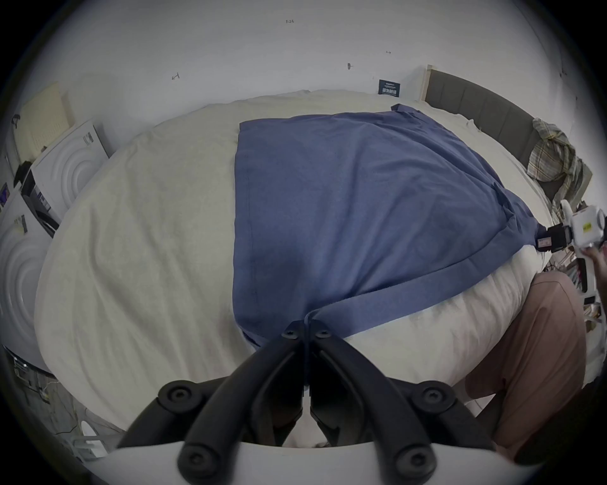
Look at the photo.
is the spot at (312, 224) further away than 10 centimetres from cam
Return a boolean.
True
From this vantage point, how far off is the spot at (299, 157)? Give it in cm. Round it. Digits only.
25
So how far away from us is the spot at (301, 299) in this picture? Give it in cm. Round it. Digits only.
15
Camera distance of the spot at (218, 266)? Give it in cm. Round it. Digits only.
15
